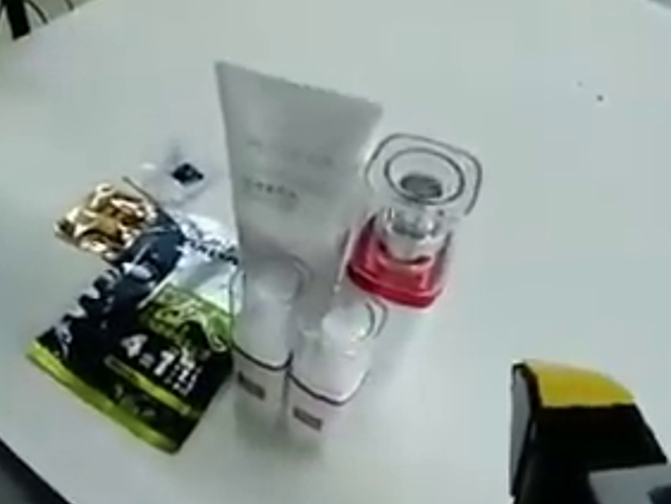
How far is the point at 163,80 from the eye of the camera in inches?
18.81

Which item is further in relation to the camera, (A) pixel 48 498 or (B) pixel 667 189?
(B) pixel 667 189

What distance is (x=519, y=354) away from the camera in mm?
310

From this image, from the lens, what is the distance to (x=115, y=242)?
336 millimetres

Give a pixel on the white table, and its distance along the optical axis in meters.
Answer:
(629, 199), 0.416 meters

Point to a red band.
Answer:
[397,273]

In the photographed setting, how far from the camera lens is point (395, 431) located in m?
0.273

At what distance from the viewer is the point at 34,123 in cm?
41.7

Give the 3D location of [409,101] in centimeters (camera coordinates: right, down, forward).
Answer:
(7.7, -14.6, 48.4)

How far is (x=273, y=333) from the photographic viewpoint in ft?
0.633

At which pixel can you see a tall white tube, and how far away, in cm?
(282, 228), 19.4 cm

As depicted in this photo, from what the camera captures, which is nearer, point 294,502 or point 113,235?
point 294,502

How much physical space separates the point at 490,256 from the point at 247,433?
0.209 m

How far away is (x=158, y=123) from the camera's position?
1.415 feet

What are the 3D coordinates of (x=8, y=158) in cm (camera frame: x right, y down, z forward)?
(-29.3, -7.5, 38.0)

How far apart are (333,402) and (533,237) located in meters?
0.244

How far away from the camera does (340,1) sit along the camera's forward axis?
640 mm

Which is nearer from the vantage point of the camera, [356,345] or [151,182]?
[356,345]

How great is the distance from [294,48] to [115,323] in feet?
1.252

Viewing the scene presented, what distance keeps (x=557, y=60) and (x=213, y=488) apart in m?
0.604
